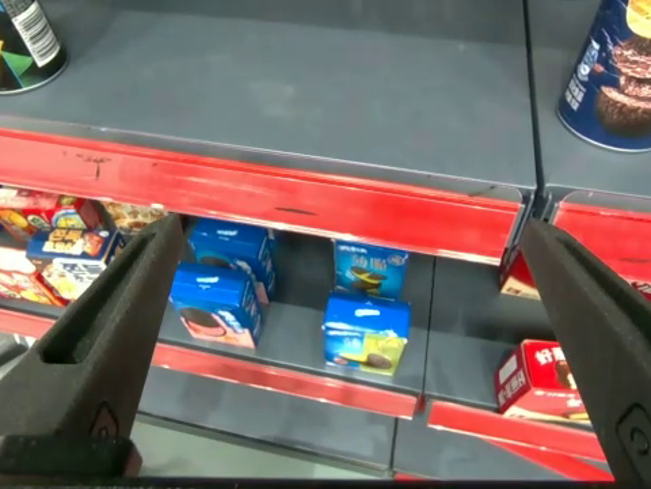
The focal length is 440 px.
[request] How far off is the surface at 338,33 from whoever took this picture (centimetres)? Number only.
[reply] 32.9
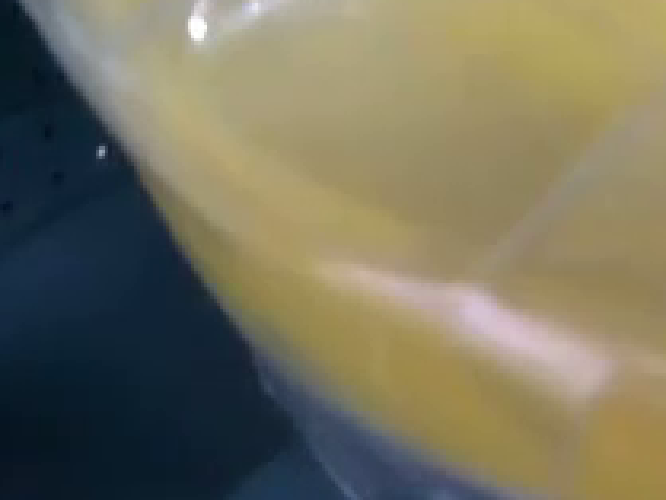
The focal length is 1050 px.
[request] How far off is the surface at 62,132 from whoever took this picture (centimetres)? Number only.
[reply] 47.1
